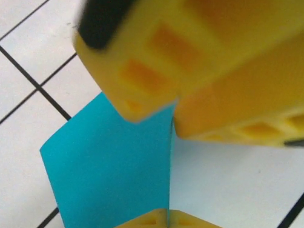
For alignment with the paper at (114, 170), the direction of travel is left.
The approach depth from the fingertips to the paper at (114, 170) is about 55 millimeters.
